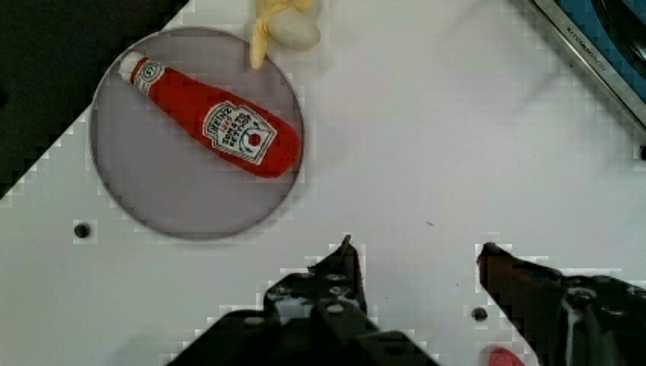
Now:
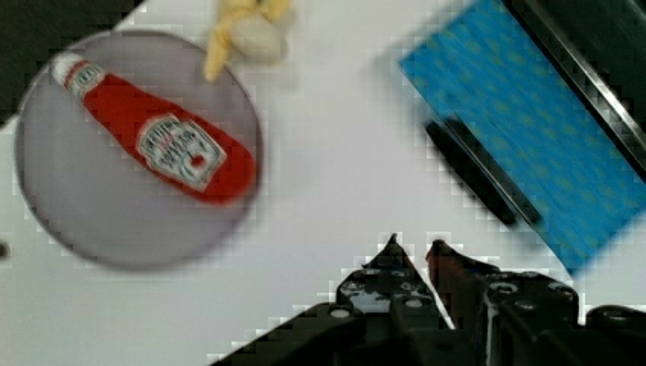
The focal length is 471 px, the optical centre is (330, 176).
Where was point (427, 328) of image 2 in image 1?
on the gripper
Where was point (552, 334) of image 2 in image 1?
on the gripper
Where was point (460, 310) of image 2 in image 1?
on the gripper
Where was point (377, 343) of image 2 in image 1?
on the gripper
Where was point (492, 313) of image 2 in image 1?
on the gripper
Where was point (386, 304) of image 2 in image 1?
on the gripper
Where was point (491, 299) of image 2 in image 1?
on the gripper
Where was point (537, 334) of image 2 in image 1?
on the gripper
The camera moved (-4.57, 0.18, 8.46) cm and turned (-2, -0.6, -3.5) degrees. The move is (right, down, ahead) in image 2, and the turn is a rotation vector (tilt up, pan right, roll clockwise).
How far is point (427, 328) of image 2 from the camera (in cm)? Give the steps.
In image 1: it moves with the camera, so can't triangulate
Depth by eye ≈ 9.2 cm
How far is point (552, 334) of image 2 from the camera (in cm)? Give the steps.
In image 1: it moves with the camera, so can't triangulate
Depth by eye ≈ 9.2 cm
